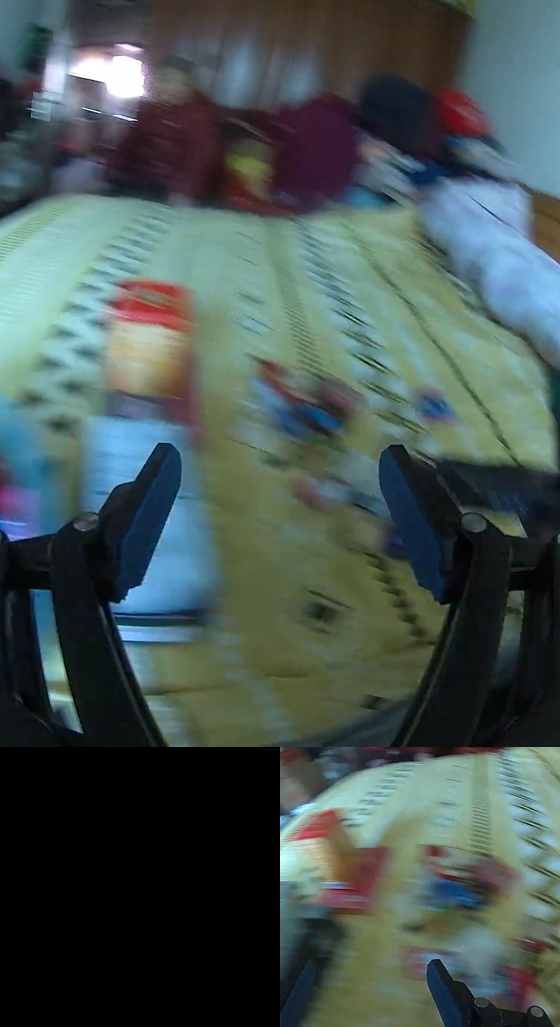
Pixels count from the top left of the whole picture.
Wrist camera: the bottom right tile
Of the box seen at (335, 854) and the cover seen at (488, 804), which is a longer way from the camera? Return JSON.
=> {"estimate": "cover"}
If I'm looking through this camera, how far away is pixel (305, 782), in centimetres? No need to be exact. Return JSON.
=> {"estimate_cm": 137}
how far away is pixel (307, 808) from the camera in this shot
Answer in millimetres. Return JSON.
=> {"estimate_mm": 884}
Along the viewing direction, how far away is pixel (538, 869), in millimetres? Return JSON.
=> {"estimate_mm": 323}
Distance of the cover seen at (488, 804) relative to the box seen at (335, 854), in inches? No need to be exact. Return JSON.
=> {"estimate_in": 16}
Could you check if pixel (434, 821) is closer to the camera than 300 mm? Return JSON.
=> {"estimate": false}
